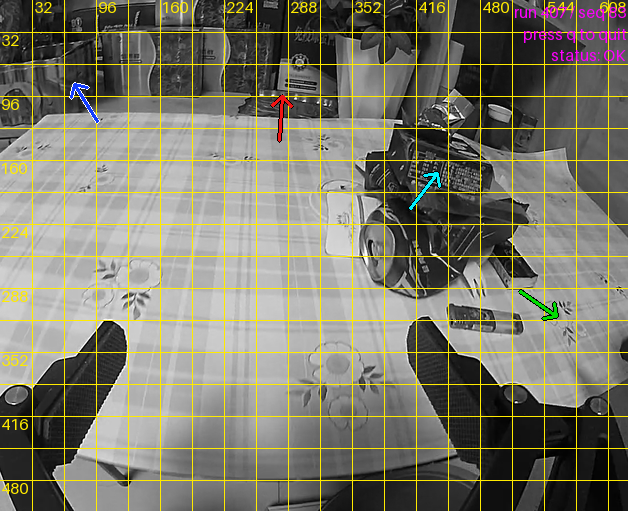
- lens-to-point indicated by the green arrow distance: 319 millimeters
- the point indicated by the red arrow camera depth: 773 millimeters
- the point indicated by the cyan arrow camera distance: 283 millimeters
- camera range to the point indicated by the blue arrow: 534 millimeters
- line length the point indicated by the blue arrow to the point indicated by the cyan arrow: 706 millimeters
